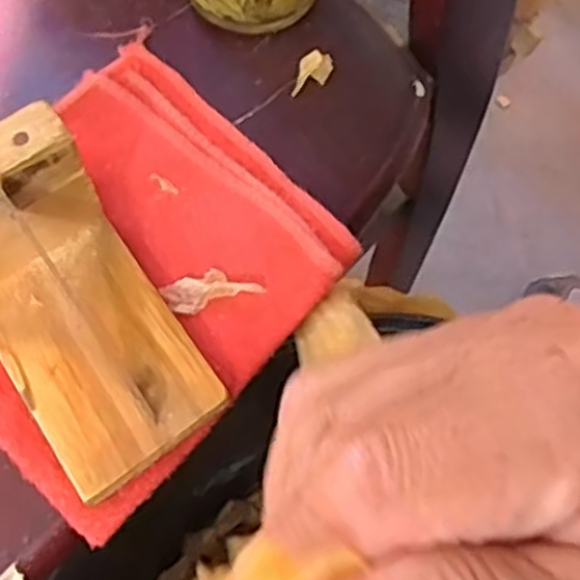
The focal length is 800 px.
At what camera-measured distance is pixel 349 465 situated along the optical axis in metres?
0.137

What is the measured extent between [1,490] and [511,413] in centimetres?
22.2

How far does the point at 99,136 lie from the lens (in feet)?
1.127

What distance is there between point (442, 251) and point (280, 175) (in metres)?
0.516

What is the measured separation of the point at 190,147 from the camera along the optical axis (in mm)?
345

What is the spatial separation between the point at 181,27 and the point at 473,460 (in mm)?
298

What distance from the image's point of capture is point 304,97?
1.197 feet

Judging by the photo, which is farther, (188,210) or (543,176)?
(543,176)

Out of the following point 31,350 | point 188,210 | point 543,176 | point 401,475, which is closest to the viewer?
point 401,475

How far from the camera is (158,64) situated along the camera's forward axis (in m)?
0.363

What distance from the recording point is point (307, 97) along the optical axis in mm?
365

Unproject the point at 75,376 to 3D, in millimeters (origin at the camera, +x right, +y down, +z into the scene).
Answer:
(-77, 30, 296)

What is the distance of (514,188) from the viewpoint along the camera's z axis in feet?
2.807

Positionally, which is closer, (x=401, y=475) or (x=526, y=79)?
(x=401, y=475)

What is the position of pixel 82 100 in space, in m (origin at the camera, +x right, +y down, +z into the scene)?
(-0.093, -0.085, 0.348)

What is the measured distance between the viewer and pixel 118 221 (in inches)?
13.04

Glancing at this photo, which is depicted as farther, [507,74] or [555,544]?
[507,74]

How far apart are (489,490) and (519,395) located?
0.016 meters

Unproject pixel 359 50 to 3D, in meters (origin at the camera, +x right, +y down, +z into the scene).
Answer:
(0.034, -0.116, 0.376)

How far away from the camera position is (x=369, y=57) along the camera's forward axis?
14.79 inches

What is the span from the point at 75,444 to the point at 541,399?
193 millimetres

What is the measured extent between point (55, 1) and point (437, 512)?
13.33 inches

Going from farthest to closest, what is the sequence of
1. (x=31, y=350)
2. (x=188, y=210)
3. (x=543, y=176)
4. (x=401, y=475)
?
(x=543, y=176)
(x=188, y=210)
(x=31, y=350)
(x=401, y=475)
